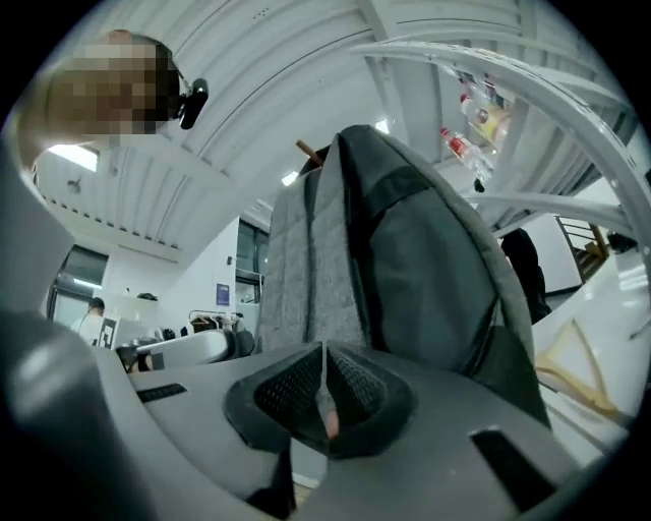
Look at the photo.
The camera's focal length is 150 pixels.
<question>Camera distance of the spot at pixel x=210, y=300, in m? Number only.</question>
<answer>2.45</answer>
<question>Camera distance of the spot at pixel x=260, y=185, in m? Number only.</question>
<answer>1.56</answer>
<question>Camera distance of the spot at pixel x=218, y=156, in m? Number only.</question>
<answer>1.15</answer>
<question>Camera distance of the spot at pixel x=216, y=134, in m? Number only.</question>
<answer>0.97</answer>
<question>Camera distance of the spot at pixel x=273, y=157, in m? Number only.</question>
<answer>1.32</answer>
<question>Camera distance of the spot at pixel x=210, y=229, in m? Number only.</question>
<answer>1.87</answer>
